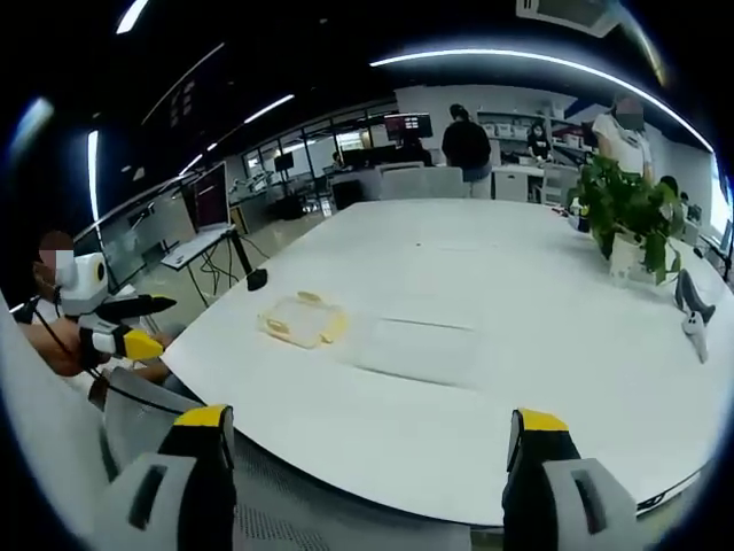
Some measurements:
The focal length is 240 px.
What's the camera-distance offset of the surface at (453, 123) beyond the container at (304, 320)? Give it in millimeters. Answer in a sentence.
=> Depth-wise, the surface at (453, 123) exceeds the container at (304, 320) by 1313 millimeters.
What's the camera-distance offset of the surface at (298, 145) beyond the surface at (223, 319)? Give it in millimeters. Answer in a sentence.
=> Depth-wise, the surface at (298, 145) exceeds the surface at (223, 319) by 3836 millimeters.
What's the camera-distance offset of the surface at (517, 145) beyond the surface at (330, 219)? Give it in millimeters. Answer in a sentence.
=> Depth-wise, the surface at (517, 145) exceeds the surface at (330, 219) by 1938 millimeters.
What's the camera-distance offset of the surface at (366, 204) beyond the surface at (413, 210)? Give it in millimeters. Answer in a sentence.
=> Depth-wise, the surface at (366, 204) exceeds the surface at (413, 210) by 231 millimeters.
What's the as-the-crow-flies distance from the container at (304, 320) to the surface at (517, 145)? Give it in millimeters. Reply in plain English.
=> Straight-line distance, the container at (304, 320) to the surface at (517, 145): 4545 millimeters.
